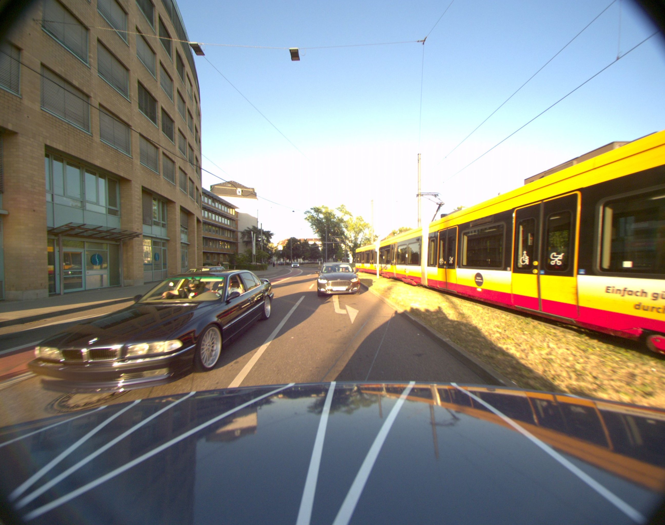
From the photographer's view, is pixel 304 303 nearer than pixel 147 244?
Yes

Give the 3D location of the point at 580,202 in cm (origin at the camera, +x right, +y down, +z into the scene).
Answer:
(441, -112, 416)

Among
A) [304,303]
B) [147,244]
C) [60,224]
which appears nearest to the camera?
[304,303]

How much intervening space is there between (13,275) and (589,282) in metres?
18.2

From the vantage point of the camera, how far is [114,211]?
1448 cm

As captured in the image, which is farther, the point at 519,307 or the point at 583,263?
the point at 519,307

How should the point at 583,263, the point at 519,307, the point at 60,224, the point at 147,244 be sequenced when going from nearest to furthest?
the point at 583,263
the point at 519,307
the point at 60,224
the point at 147,244

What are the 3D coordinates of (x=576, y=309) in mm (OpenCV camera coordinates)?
(4353, 801, 4181)

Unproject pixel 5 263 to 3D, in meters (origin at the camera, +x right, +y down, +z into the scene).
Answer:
(-13.30, -0.08, 9.45)

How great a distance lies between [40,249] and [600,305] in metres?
18.2

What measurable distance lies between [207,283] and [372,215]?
34143 millimetres

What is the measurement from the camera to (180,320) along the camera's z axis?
3.49 meters

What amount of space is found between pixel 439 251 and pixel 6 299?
17.8 metres

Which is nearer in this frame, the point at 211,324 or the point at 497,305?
the point at 211,324

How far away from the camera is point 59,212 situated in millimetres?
11433

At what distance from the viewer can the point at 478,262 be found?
391 inches

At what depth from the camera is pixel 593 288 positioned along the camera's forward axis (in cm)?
390

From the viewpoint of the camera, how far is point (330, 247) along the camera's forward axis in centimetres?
7782

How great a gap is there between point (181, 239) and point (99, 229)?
38.7ft

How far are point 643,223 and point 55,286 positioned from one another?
69.6ft

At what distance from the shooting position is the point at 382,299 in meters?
8.87

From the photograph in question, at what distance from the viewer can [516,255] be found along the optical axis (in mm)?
5485

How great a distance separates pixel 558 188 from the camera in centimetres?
459
